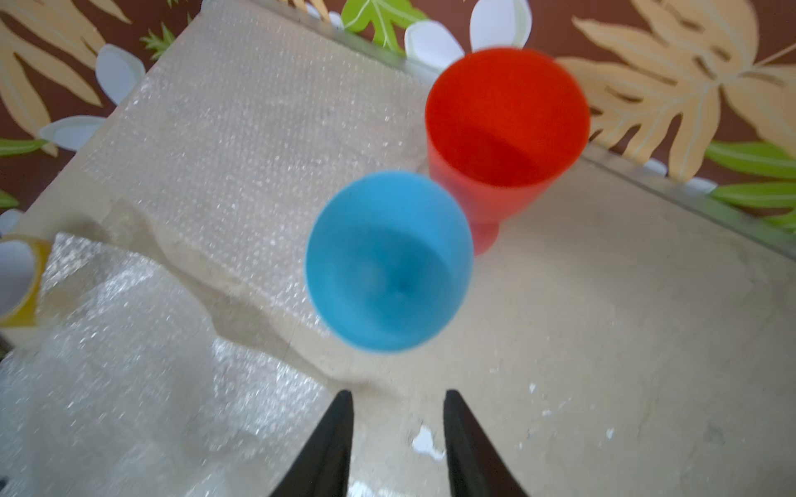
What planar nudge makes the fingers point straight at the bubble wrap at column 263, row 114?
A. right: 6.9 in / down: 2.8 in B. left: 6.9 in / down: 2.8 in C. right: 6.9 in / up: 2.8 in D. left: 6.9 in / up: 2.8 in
D.
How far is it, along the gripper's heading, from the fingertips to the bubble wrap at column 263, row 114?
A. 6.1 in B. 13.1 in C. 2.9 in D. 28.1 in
B.
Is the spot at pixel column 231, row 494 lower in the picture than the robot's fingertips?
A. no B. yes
B.
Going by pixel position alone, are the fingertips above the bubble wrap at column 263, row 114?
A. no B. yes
A.
